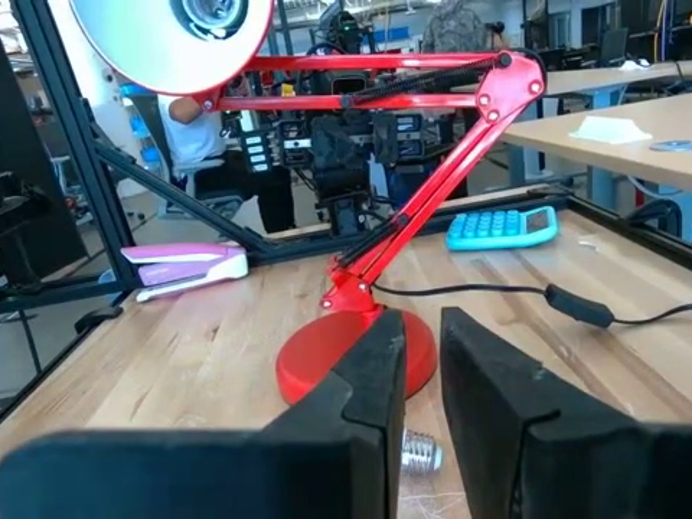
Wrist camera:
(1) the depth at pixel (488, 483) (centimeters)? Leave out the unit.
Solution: 7.5
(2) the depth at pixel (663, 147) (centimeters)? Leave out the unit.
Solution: 74.8
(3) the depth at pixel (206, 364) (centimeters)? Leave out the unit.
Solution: 50.4
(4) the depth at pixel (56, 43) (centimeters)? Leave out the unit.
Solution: 68.3
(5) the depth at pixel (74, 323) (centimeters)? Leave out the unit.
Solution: 75.1
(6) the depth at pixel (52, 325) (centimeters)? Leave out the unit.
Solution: 78.3
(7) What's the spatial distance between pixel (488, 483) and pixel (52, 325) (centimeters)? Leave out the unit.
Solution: 87.1
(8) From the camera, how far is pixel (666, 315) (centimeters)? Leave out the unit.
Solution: 41.4
